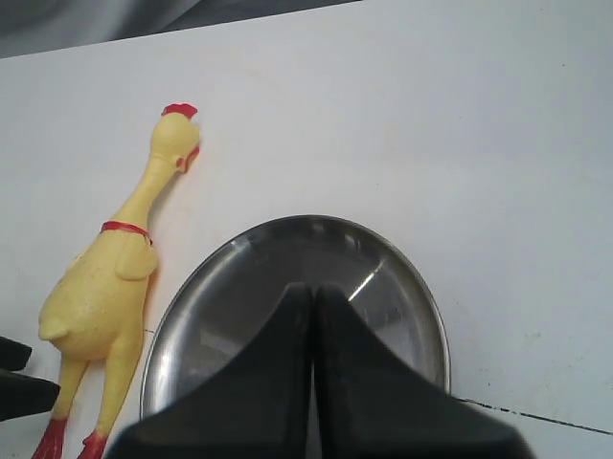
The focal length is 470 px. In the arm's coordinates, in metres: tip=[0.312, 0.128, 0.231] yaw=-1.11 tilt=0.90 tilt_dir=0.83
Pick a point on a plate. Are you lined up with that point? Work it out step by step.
Plate: at (288, 252)
Where the gripper would land if it went straight down: (449, 411)
Gap right in the picture ≈ -0.130 m
Gap up in the picture ≈ 0.137 m
Picture right, in the arm's axes = (cos(yaw), sin(yaw)) = (cos(-1.11), sin(-1.11)) = (0.445, -0.896)
Picture up, in the arm's axes = (-sin(yaw), cos(yaw)) = (0.896, 0.445)
Move = gap right × picture right + gap up × picture up = -0.130 × (0.445, -0.896) + 0.137 × (0.896, 0.445) = (0.065, 0.177) m
Target = tip + move = (0.312, 0.128) + (0.065, 0.177) = (0.377, 0.305) m
Distance to move = √(0.065² + 0.177²) = 0.189 m
Lined up (within 0.02 m)? 0.189 ≥ 0.02, so no
